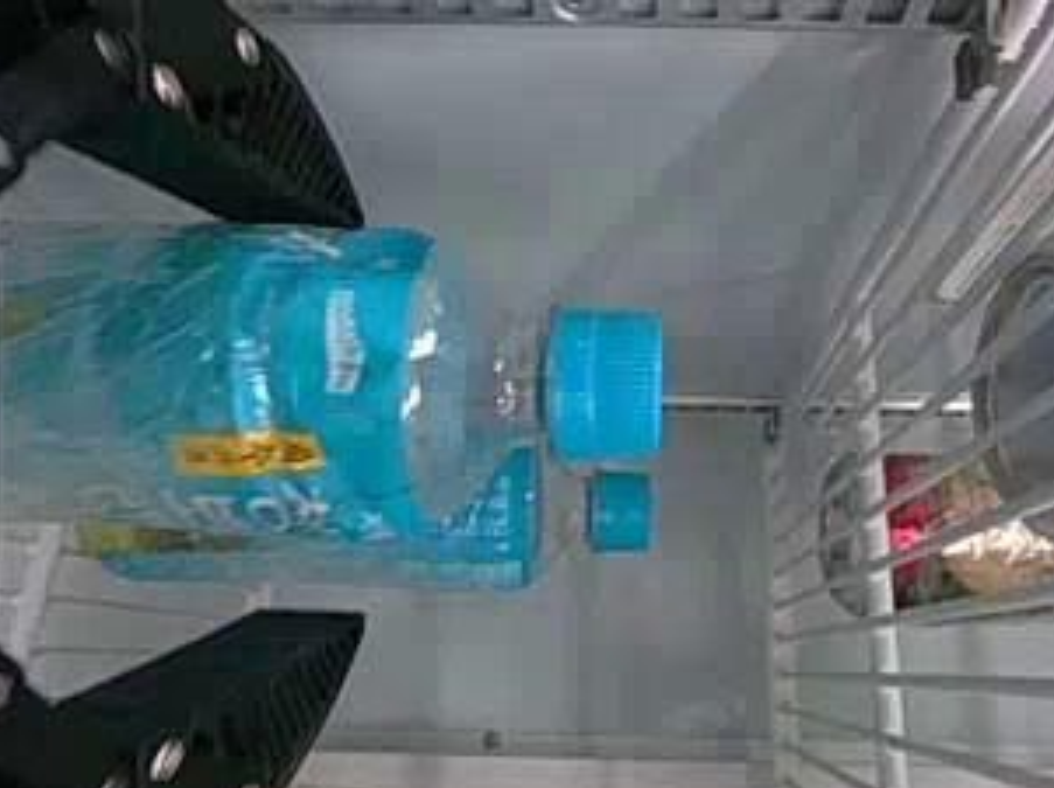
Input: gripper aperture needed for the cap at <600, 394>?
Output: My estimate is 0.022 m.
